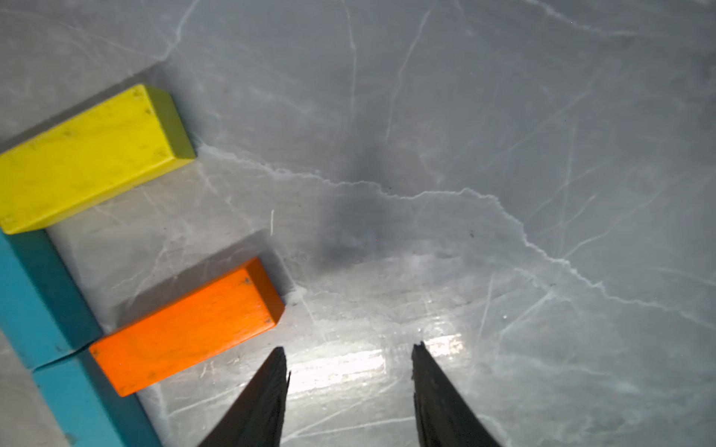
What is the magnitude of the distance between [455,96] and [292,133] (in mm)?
71

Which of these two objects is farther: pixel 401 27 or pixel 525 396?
pixel 525 396

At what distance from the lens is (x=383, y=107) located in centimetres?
10.7

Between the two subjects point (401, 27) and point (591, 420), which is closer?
point (401, 27)

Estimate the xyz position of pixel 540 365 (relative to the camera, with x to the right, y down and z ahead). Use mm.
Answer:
(92, 67, 122)

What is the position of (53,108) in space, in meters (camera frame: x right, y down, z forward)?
(-0.138, -0.048, 0.116)

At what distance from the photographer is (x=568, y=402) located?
0.124 meters

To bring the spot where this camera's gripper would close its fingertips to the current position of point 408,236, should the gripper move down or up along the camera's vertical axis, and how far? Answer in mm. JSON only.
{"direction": "up", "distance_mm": 43}

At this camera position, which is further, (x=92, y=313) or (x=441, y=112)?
(x=92, y=313)

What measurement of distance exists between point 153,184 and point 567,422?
9.07 inches

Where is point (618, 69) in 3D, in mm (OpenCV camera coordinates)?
(106, -55, 99)

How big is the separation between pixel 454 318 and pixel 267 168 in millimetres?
110

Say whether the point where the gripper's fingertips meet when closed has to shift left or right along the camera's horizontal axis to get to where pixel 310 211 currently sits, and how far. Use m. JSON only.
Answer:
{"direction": "left", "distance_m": 0.019}

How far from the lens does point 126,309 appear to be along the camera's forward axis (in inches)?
5.19

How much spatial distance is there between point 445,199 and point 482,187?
0.016 meters

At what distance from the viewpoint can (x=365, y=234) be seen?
11.7 centimetres

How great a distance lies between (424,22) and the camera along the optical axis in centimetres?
10.1

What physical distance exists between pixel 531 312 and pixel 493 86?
96 mm

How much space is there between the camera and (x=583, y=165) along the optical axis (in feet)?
0.347

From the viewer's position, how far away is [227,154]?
0.375ft

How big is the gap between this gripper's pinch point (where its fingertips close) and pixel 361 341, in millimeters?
32

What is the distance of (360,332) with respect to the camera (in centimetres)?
12.5

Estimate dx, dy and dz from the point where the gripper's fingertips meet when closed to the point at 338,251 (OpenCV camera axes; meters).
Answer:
(-0.007, -0.036, 0.024)

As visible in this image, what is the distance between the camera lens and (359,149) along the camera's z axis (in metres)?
0.110

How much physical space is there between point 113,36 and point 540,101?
7.22 inches
